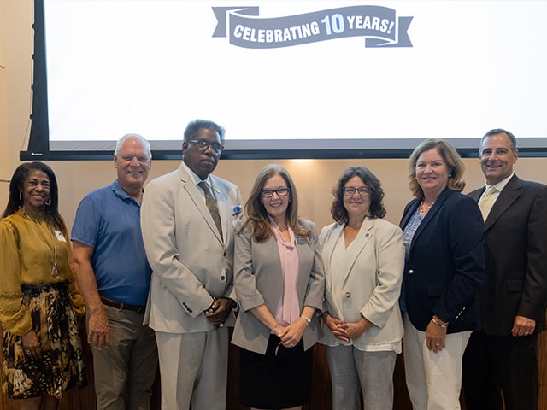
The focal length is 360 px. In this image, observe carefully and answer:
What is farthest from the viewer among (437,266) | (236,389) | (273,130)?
(273,130)

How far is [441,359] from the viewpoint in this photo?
1.79 metres

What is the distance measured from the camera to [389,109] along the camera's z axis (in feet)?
9.21

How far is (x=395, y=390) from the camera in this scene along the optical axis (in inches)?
94.0

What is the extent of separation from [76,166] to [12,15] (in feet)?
4.19

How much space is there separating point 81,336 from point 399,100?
2.77 m

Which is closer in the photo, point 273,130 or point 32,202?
point 32,202

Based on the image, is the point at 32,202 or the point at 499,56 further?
the point at 499,56

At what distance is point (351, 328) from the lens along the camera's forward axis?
5.89ft

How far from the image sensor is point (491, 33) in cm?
274

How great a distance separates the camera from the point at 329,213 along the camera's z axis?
3003 millimetres

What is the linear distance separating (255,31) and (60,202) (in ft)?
6.91

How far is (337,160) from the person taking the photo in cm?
296

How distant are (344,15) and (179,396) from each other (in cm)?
279

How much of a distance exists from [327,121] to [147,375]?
6.98 feet

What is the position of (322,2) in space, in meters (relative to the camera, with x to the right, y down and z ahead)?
(0.38, -1.56, 2.79)

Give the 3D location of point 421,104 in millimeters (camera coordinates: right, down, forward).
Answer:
(1142, -773, 2798)

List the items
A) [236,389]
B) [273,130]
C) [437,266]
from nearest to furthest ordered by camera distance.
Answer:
1. [437,266]
2. [236,389]
3. [273,130]

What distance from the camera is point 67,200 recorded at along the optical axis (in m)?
3.00

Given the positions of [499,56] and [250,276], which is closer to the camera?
[250,276]

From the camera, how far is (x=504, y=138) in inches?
80.2

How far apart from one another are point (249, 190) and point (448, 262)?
1662mm

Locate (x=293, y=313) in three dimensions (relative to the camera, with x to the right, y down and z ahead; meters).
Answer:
(0.10, 0.54, 1.80)
